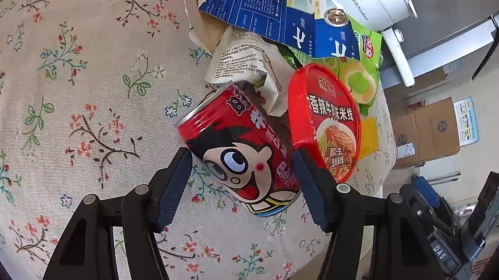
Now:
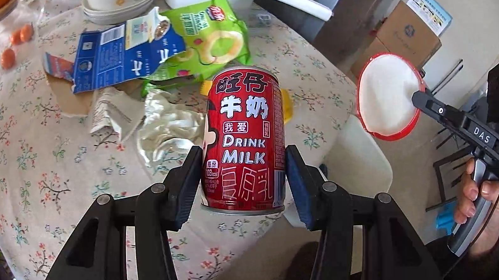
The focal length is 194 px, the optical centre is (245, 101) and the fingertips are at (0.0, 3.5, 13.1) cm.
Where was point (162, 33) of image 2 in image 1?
[338, 23]
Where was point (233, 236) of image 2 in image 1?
[306, 254]
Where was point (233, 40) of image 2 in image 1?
[369, 85]
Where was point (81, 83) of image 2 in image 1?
[215, 4]
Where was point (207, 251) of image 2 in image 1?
[284, 265]
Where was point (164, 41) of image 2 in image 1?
[341, 34]
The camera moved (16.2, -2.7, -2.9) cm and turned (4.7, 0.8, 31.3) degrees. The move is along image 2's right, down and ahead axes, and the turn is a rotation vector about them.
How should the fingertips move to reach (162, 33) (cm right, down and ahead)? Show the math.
Match in image 1: (338, 23)
Lens distortion: too large to triangulate
Depth ≈ 23.7 cm
Right of the camera ≈ -11.2 cm
Down from the camera ≈ -9.2 cm
Offset = (right, down, depth) − fingertips = (-11.2, -9.2, 23.7) − (0.0, 3.5, 13.1) = (-11.2, -12.7, 10.6) cm
Between the fingers? no
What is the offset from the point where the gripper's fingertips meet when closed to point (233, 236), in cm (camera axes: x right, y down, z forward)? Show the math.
Match in image 1: (306, 254)
Lens distortion: too large to triangulate
Depth ≈ 17.8 cm
Right of the camera ≈ -1.3 cm
Down from the camera ≈ 15.1 cm
Offset = (right, down, depth) − fingertips = (-1.3, 15.1, 17.8) − (0.0, 3.5, 13.1) = (-1.3, 11.6, 4.7) cm
Between the fingers? no
